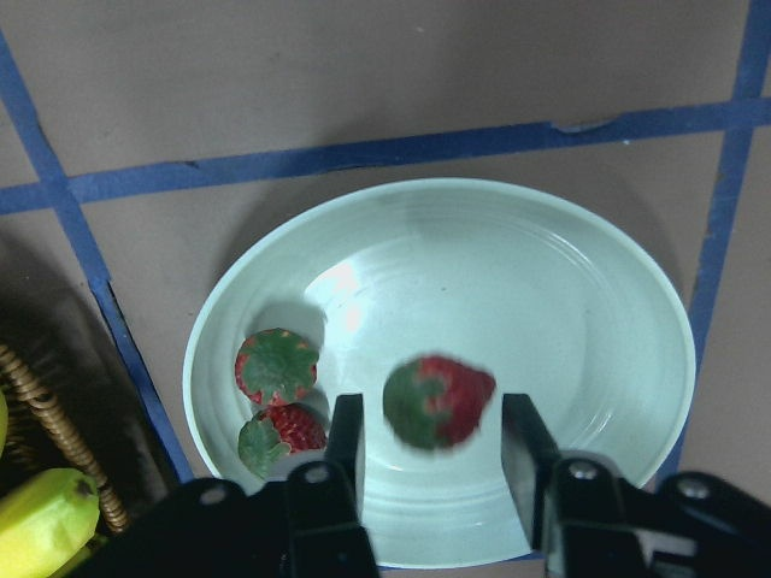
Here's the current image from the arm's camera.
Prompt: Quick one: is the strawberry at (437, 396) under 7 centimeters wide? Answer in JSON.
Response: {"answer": true}

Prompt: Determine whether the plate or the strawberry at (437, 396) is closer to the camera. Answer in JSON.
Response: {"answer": "strawberry"}

